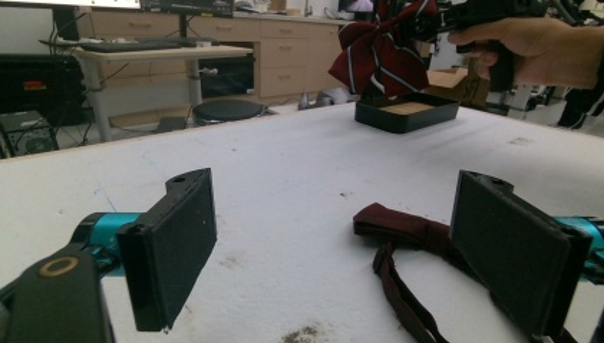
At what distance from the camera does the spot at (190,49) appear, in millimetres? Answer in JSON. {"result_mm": 1517}
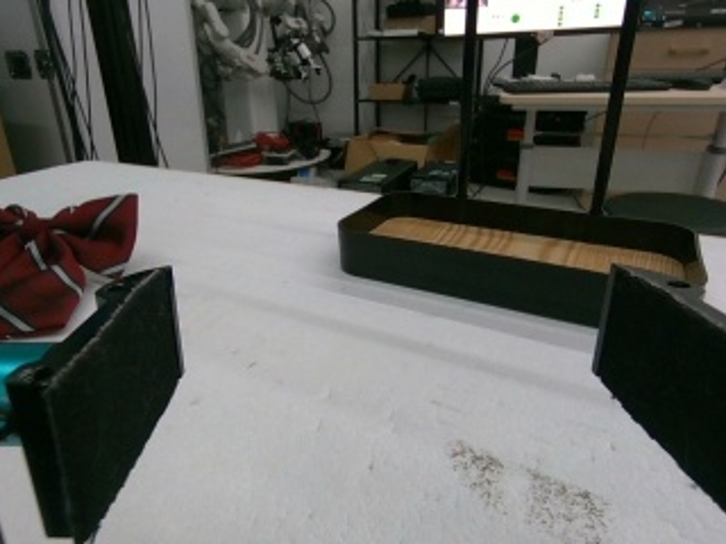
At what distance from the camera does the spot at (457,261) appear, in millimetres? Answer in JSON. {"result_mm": 274}
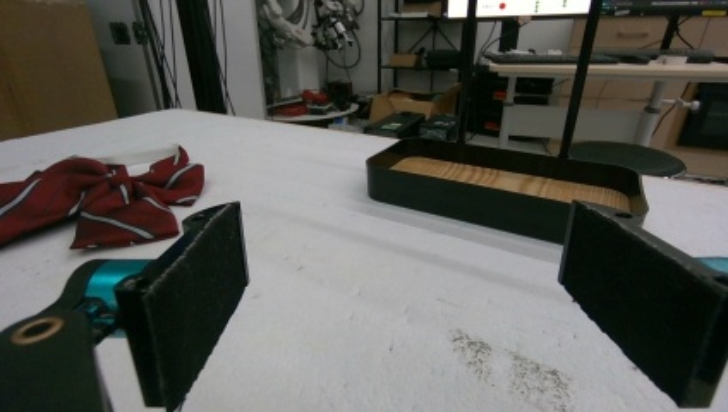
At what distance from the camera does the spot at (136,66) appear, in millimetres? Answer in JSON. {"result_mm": 1946}
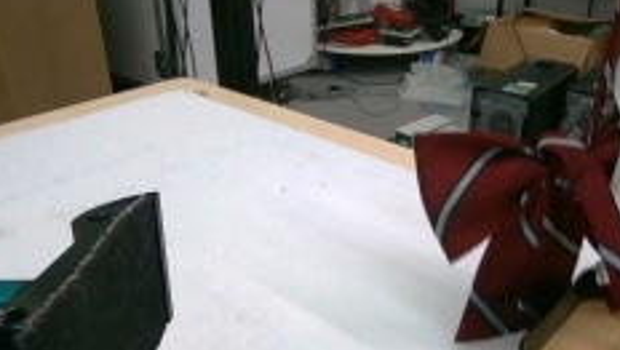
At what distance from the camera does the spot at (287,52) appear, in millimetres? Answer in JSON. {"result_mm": 2481}
